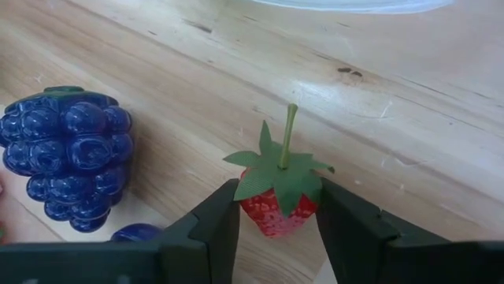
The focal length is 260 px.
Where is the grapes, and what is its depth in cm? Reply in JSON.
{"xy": [68, 158], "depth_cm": 9.8}
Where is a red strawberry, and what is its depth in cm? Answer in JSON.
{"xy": [277, 200], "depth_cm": 9.1}
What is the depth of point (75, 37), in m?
0.152
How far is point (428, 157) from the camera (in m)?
0.104
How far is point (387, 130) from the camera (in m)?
0.108
